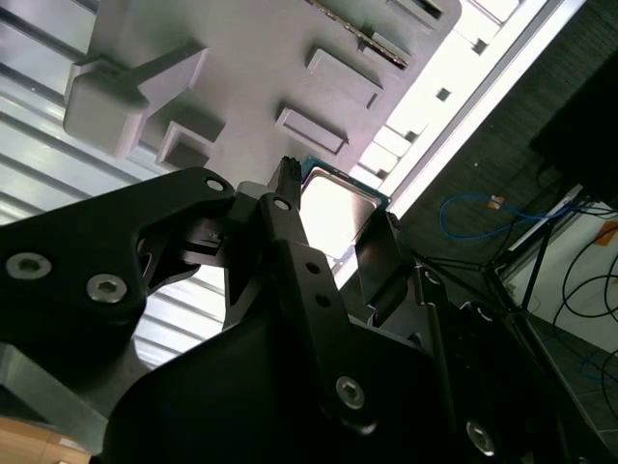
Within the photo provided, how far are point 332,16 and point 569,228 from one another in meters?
1.231

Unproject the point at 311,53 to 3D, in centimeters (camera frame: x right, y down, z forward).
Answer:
(0.2, -12.7, 27.5)

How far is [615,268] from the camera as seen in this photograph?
127.1cm

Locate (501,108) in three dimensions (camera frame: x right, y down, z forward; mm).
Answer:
(573, -359, 1123)

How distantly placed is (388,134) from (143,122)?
0.202m

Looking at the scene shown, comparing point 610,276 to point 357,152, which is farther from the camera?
point 610,276

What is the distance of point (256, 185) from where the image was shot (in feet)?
0.418

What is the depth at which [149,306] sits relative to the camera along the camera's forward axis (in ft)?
1.388

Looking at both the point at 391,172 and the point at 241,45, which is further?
the point at 391,172

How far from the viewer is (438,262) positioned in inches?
53.87

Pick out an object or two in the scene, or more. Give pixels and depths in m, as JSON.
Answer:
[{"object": "cpu", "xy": [333, 207], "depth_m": 0.151}, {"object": "grey moulded fixture tray", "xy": [241, 68], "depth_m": 0.281}]

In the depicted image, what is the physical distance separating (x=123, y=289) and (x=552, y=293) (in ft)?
5.155

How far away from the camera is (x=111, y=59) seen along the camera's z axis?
28.0 cm

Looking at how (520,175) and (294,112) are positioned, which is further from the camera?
(520,175)

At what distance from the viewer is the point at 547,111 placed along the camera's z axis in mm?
1123

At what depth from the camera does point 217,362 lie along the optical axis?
66 mm

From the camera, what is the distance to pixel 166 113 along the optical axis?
302 mm

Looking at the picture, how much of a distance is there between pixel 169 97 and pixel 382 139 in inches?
6.63
